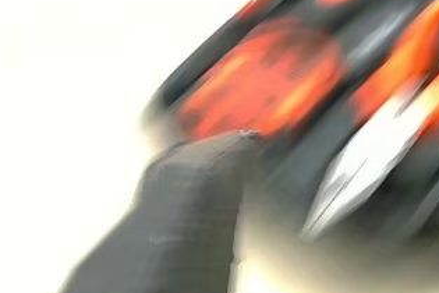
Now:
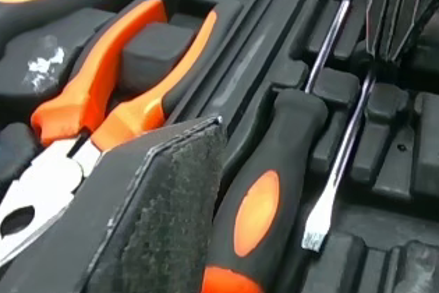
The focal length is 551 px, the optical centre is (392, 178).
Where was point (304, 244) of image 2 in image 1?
out of view
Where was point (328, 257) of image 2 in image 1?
out of view
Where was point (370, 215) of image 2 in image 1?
out of view
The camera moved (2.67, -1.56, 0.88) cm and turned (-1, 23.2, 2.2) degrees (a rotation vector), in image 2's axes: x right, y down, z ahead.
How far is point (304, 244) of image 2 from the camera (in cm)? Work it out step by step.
Same point in image 1: out of view, so can't triangulate
Depth ~ 18.0 cm
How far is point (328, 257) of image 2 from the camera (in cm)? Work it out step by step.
Same point in image 1: out of view, so can't triangulate
Depth ~ 17.8 cm
